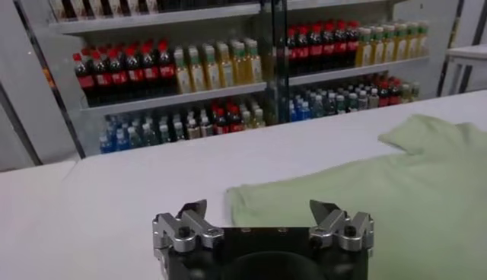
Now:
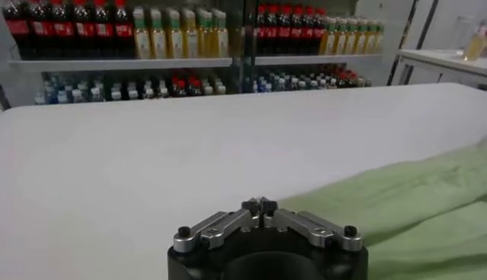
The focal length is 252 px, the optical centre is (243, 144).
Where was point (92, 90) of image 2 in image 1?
[143, 126]
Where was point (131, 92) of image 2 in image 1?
[176, 124]
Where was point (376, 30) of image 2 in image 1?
[418, 32]
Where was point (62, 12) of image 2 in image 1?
[117, 63]
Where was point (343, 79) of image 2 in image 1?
[385, 88]
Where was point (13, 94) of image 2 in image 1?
[83, 136]
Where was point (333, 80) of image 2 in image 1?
[374, 90]
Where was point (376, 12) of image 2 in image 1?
[416, 13]
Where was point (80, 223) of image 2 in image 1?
[132, 265]
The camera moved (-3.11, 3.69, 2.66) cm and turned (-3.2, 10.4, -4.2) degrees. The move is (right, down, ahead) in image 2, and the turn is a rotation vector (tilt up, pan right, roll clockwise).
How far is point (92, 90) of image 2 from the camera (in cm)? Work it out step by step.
Same point in image 1: (143, 126)
Lens distortion: small
Without the rotation = (143, 126) rotated by (3.2, -10.4, 4.2) degrees = (87, 99)
Parallax in y = 99 − 90 = 9 px, too small to triangulate
Depth ≈ 109.7 cm
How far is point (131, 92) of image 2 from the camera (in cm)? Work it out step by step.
Same point in image 1: (176, 124)
Lens distortion: small
Without the rotation = (176, 124) rotated by (3.2, -10.4, 4.2) degrees = (126, 101)
Parallax in y = 101 − 92 = 9 px, too small to triangulate
Depth ≈ 116.4 cm
